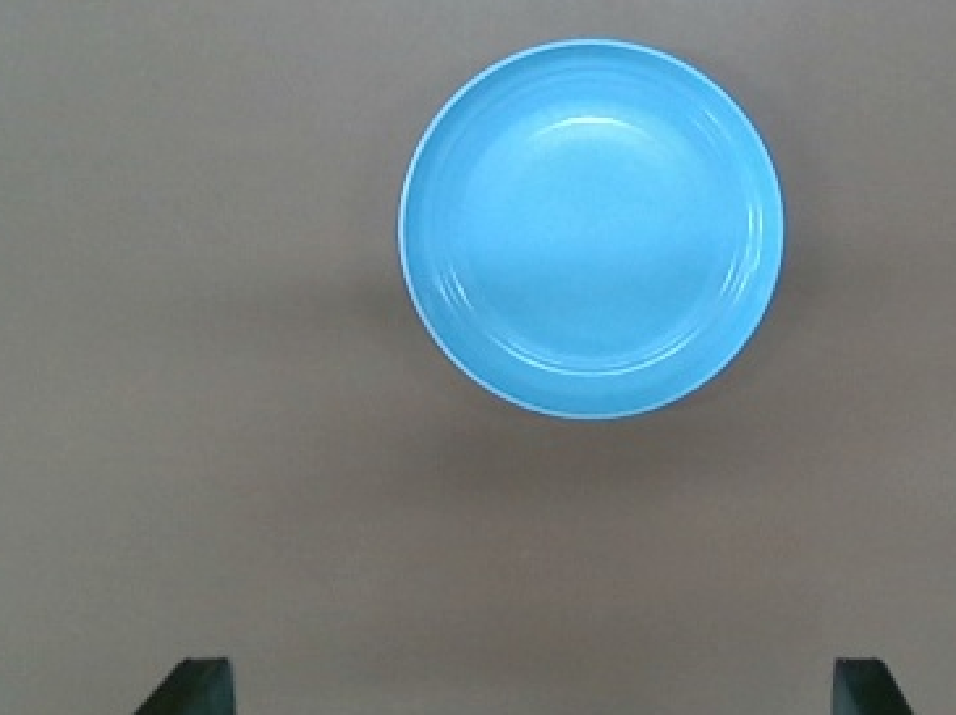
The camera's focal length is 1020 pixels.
Query: What vertical correction in the tool frame aligns the tool tip with the blue plate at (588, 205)? Tell me briefly.
Result: Roughly 77 mm up.
Query: Teleop check — nudging the hand 510 mm forward, would it still be short of the blue plate? (yes/no)
Result: no
